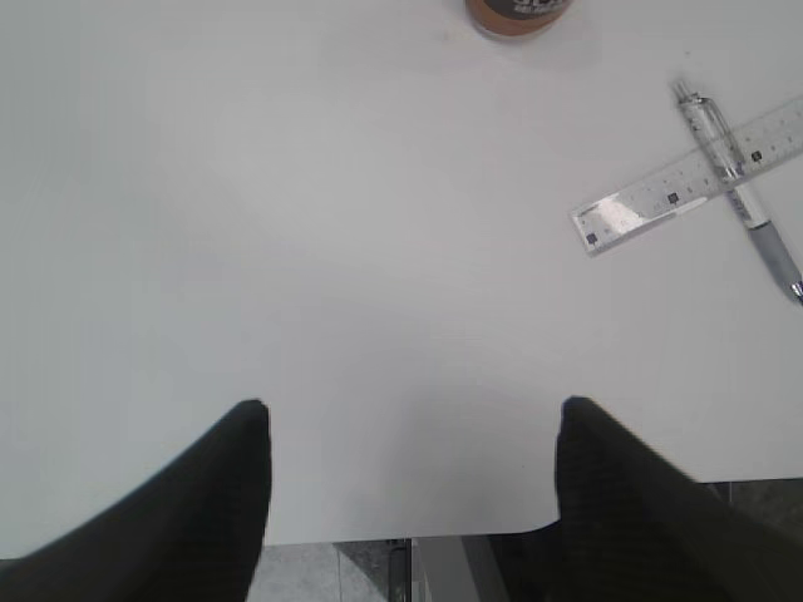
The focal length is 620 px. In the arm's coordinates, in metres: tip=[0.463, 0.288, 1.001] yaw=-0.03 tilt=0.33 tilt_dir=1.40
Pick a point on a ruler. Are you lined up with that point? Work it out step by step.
Ruler: pixel (678, 191)
Spot straight below the gripper: (387, 319)
Offset right in the picture ≈ 0.164 m
Offset up in the picture ≈ 0.075 m
Picture right, in the arm's axes = (cos(yaw), sin(yaw)) = (cos(-0.03), sin(-0.03)) = (1.000, -0.030)
Picture up, in the arm's axes = (-sin(yaw), cos(yaw)) = (0.030, 1.000)
Move = offset right × picture right + offset up × picture up = 0.164 × (1.000, -0.030) + 0.075 × (0.030, 1.000) = (0.166, 0.070) m
Target = tip + move = (0.463, 0.288) + (0.166, 0.070) = (0.629, 0.358) m
Distance to move = √(0.166² + 0.070²) = 0.180 m
Lined up (within 0.02 m)? 0.180 ≥ 0.02, so no
